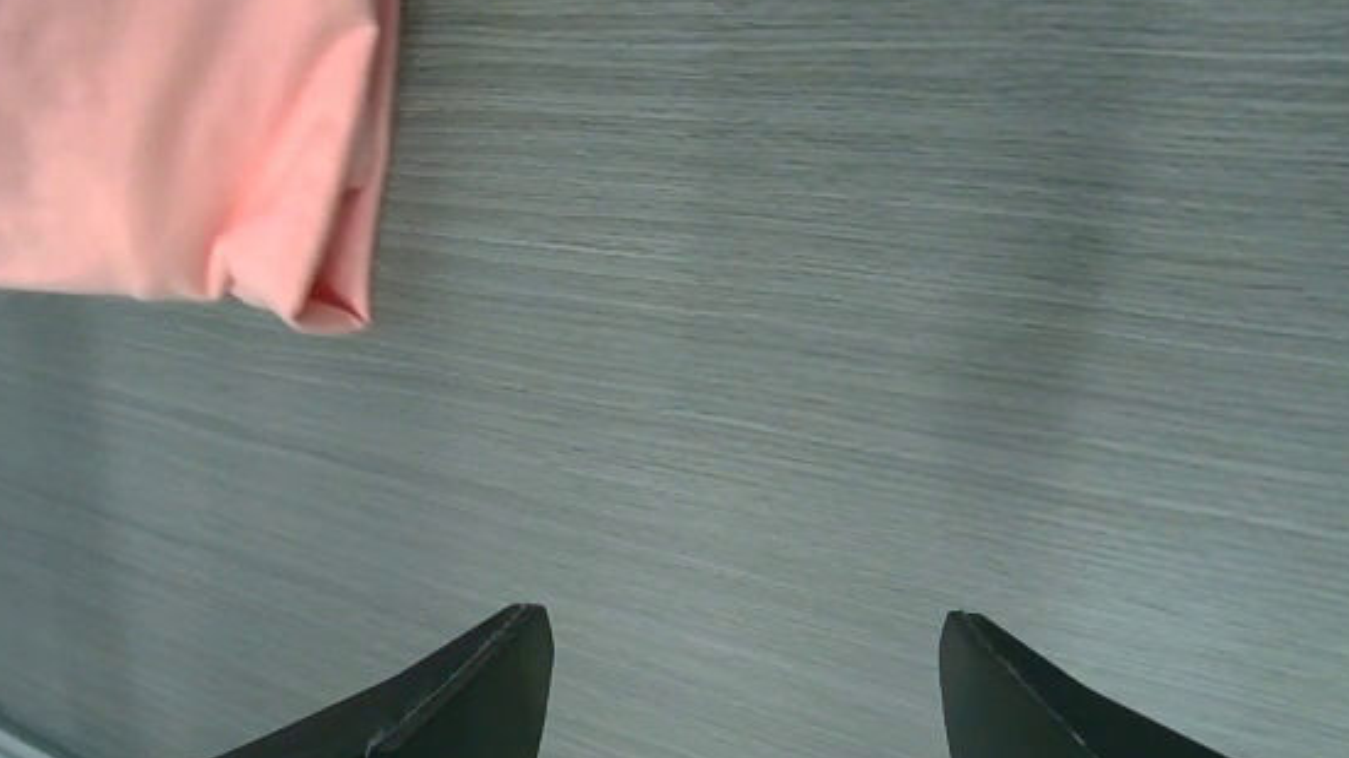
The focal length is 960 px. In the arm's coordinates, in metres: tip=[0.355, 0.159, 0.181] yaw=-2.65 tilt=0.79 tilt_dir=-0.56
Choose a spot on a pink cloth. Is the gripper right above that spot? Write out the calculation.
Pink cloth: pixel (182, 79)
Where the gripper would land: (987, 468)
Error right in the picture ≈ -0.282 m
Error up in the picture ≈ 0.127 m
Picture right, in the arm's axes = (cos(yaw), sin(yaw)) = (cos(-2.65), sin(-2.65)) = (-0.882, -0.472)
Picture up, in the arm's axes = (-sin(yaw), cos(yaw)) = (0.472, -0.882)
Move = error right × picture right + error up × picture up = -0.282 × (-0.882, -0.472) + 0.127 × (0.472, -0.882) = (0.309, 0.021) m
New position = tip + move = (0.355, 0.159) + (0.309, 0.021) = (0.664, 0.180) m
Distance to move = √(0.309² + 0.021²) = 0.310 m
Lined up (within 0.02 m)? 0.310 ≥ 0.02, so no
